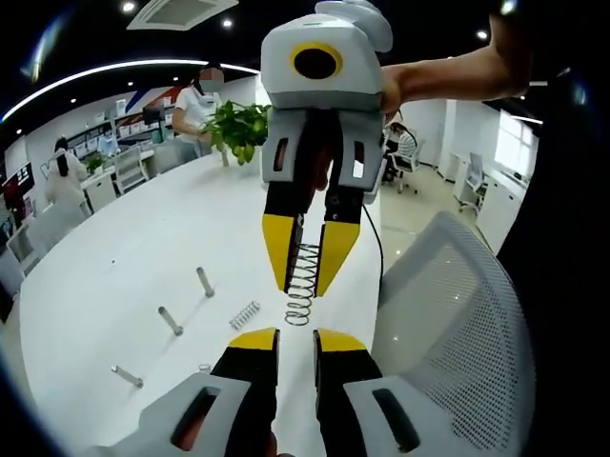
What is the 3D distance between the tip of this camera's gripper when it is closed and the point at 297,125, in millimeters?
135

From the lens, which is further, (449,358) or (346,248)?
(449,358)

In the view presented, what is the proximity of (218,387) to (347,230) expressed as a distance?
0.098 m

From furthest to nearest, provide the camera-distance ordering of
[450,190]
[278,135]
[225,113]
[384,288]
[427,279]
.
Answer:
1. [450,190]
2. [225,113]
3. [384,288]
4. [427,279]
5. [278,135]

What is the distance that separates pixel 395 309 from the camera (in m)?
0.285

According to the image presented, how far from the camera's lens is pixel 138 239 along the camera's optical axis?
42.1cm

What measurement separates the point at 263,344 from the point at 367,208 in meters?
0.535

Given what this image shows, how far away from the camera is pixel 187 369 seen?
0.189 m

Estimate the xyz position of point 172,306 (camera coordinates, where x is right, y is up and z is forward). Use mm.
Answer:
(-211, -114, 271)

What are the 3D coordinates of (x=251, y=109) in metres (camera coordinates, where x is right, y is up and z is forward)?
(-0.189, 0.487, 0.637)

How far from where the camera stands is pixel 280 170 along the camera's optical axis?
12.3cm

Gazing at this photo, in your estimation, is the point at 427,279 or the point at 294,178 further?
the point at 427,279

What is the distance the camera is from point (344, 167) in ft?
0.379

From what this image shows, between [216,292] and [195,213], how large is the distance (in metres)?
0.323

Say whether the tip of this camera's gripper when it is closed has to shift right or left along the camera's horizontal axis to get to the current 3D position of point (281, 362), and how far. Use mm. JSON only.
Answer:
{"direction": "left", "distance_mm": 27}

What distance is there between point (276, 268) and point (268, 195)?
45mm

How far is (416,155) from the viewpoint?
8.033ft

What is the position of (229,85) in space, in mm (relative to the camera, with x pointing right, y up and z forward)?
(-2287, 4860, 4785)

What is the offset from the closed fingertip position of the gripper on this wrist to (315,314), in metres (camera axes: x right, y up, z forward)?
(0.017, -0.054, 0.161)

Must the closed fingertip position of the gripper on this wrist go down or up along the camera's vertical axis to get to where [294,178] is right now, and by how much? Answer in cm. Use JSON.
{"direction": "up", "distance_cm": 9.5}

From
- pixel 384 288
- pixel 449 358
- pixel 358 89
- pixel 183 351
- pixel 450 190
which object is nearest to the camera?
pixel 358 89

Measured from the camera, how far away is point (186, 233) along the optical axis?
44.4 centimetres

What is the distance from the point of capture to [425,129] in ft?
12.756

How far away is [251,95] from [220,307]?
6.473 metres

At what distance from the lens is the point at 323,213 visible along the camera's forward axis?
1.713ft

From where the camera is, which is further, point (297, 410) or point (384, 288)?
point (384, 288)

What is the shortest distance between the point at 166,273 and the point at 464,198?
3.722 metres
